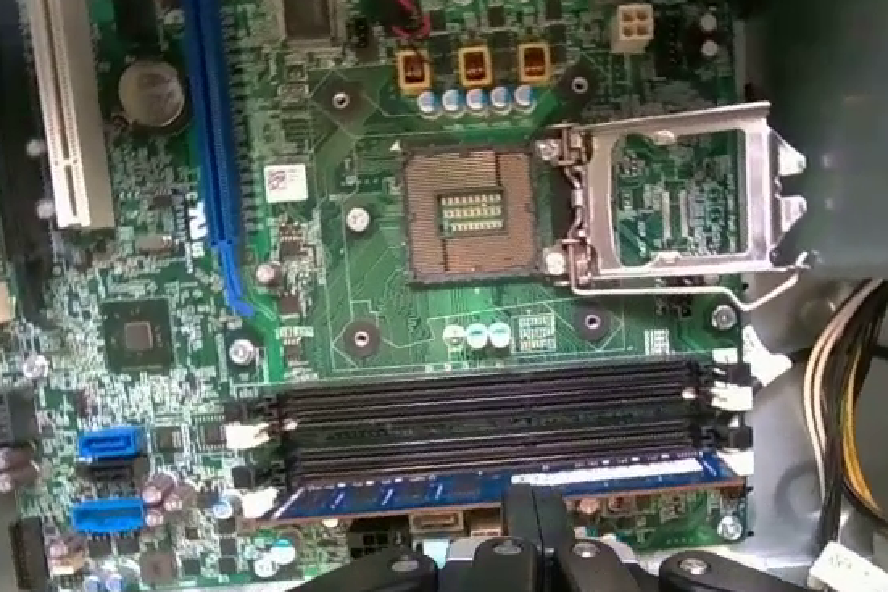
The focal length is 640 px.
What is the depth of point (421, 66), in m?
0.19
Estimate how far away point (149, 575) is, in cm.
21.0
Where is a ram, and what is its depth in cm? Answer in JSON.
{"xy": [389, 499], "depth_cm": 18.7}
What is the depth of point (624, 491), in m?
0.18
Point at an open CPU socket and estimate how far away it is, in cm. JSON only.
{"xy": [471, 213], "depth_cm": 20.1}
